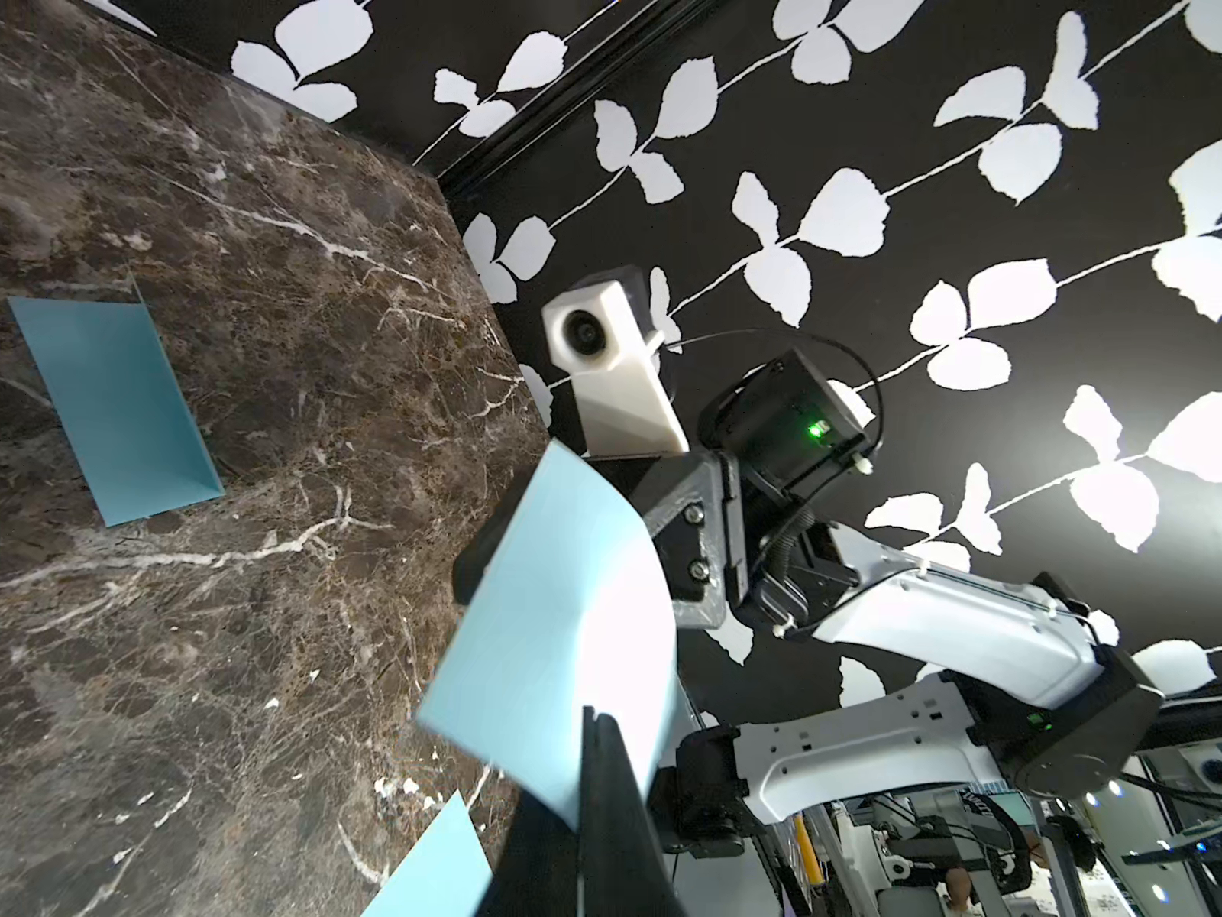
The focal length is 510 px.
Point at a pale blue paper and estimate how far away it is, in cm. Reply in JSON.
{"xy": [103, 364], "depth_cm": 28.1}
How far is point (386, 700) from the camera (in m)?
0.35
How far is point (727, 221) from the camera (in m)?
0.71
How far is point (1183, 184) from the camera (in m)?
0.55
